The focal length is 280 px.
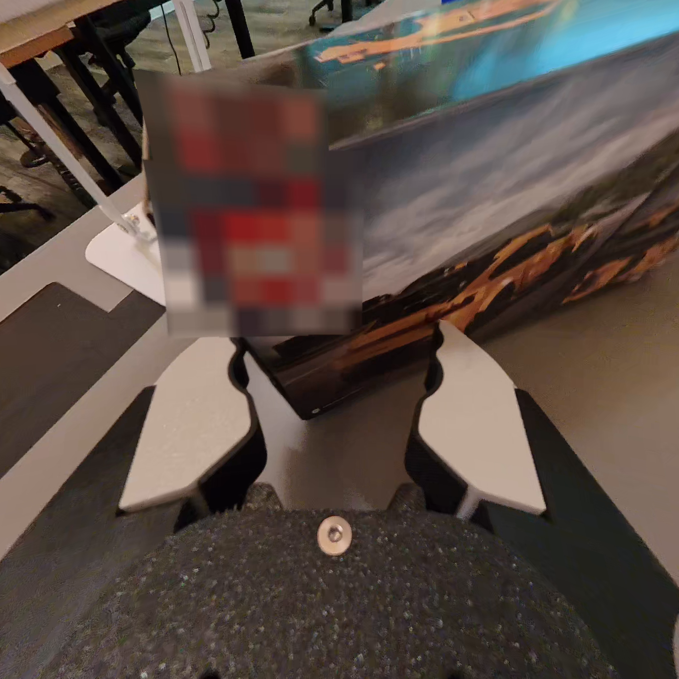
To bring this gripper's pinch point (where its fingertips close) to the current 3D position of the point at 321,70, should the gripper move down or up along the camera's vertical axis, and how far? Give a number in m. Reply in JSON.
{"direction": "up", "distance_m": 0.070}

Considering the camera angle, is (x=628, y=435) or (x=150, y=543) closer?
(x=150, y=543)

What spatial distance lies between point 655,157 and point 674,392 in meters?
0.139

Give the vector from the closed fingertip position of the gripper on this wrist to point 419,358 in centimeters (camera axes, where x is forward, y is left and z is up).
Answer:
(3.2, -5.0, -2.1)

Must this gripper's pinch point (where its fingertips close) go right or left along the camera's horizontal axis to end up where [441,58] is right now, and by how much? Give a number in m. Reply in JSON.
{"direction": "right", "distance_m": 0.030}

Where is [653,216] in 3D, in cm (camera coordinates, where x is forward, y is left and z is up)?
(13.7, -15.1, 5.9)

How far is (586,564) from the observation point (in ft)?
0.162

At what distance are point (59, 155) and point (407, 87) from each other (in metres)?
0.263

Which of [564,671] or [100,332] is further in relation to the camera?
[100,332]

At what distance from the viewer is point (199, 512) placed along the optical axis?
6.1 centimetres

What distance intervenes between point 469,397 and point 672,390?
0.178 m

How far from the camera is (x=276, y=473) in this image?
16.9cm

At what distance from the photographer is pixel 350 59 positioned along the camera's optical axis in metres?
0.087

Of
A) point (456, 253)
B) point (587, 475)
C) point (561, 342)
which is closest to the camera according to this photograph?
point (587, 475)

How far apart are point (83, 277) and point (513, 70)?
352mm

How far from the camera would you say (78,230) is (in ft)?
1.018

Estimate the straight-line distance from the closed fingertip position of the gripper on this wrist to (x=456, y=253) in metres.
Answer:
0.062

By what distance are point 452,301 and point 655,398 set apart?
14.4 centimetres

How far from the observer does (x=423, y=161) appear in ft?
0.239

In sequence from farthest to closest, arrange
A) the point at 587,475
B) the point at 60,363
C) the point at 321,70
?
the point at 60,363 > the point at 321,70 > the point at 587,475

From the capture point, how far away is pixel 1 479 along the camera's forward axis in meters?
0.185

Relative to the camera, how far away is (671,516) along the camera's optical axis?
5.46 inches

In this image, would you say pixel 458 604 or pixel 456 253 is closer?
pixel 458 604

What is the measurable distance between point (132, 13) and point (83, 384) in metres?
1.727

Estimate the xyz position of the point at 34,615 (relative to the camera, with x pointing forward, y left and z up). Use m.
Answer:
(0.043, 0.046, -0.041)

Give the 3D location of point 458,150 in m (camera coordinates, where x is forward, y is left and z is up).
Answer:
(0.074, -0.031, 0.049)

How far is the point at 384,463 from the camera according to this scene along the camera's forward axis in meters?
0.165
